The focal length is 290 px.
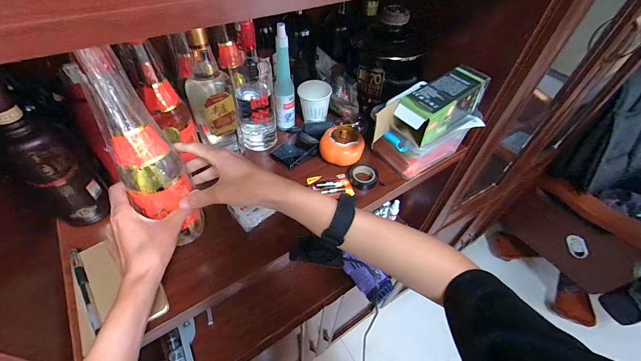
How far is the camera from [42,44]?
0.147 meters

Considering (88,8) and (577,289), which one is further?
(577,289)

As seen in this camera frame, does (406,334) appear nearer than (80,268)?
No

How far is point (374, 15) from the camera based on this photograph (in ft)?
2.244

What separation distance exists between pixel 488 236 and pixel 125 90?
2212 mm

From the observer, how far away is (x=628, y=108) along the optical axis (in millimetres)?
1147

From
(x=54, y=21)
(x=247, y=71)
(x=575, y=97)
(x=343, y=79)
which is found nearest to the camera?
(x=54, y=21)

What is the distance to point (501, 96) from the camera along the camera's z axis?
1.892 feet

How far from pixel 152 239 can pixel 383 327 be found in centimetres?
128.7

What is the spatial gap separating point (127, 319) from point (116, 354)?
31mm

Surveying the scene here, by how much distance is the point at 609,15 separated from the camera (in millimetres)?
687

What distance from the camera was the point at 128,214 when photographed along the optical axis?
1.123 ft

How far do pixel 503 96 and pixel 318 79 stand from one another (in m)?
0.391

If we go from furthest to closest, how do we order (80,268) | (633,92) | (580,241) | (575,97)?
(580,241) → (633,92) → (575,97) → (80,268)

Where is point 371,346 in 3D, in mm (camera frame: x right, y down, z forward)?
(246, 796, 1385)

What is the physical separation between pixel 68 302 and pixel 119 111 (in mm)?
304

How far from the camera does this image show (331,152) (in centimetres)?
57.8

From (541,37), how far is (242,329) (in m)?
0.946

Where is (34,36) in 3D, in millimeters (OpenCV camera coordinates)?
(-143, -72, 144)

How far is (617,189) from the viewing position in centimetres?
137.6

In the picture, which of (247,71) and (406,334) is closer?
(247,71)

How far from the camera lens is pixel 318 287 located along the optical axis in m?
0.868

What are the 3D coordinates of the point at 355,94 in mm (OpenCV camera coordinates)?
(75, -188, 626)
